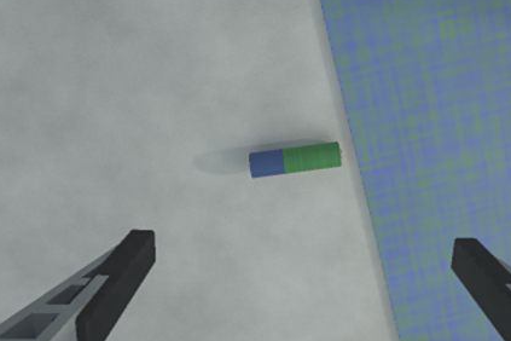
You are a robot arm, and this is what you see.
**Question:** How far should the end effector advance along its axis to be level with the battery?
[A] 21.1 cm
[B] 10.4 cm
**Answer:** B

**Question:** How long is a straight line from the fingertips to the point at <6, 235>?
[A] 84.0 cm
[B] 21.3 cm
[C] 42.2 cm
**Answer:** B

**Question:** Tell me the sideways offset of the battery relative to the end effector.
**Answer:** Left by 0.2 cm

